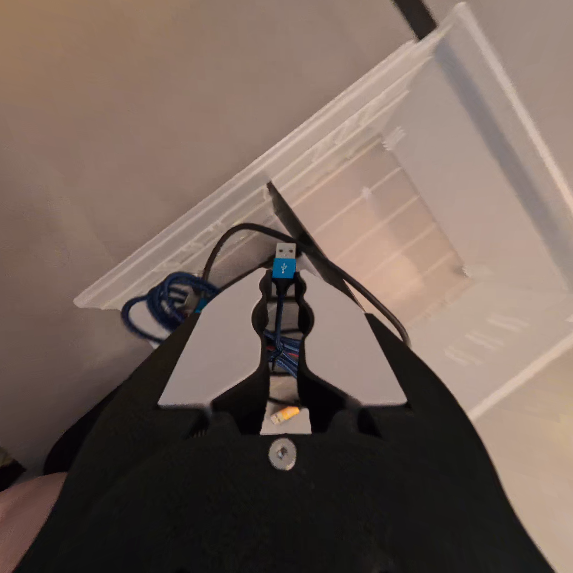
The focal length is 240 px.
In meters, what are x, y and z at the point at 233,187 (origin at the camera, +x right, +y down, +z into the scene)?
(-0.031, -0.058, 0.140)

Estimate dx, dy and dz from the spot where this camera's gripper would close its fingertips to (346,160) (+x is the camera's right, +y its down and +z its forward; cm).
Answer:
(6.0, -11.7, 9.1)

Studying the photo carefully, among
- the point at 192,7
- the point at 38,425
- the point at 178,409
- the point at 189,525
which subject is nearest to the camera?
the point at 189,525

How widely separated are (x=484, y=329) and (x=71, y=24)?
447 mm

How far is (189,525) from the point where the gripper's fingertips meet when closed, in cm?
11.5

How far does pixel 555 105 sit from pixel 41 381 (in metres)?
0.591

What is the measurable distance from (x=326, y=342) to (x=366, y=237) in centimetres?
19.0

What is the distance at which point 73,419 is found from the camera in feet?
0.816

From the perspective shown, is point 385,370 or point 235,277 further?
point 235,277

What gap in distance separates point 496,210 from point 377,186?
0.329ft

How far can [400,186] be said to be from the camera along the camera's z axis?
0.243 metres

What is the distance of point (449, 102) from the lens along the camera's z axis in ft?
0.571

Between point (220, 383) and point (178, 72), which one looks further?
point (178, 72)

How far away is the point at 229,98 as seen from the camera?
0.738ft

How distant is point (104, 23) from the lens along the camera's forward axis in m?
0.211

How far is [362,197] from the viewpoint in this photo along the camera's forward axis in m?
0.242

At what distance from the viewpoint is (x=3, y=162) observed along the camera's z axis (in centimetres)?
21.8

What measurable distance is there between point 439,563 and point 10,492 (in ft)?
1.176

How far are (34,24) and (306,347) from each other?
357 millimetres

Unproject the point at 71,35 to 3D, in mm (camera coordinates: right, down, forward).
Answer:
(-188, -220, 211)

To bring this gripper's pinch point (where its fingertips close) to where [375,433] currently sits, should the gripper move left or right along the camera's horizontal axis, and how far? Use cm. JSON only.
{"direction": "right", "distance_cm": 2.3}

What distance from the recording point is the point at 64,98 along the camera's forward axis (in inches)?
8.49

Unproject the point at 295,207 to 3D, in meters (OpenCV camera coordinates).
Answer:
(0.008, -0.078, 0.239)

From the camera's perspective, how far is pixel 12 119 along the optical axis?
0.215 m

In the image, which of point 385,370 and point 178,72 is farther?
point 178,72

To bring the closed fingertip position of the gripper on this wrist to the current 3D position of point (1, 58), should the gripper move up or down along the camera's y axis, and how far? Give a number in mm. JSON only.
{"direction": "up", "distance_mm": 191}

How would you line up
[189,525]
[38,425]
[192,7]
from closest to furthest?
1. [189,525]
2. [192,7]
3. [38,425]
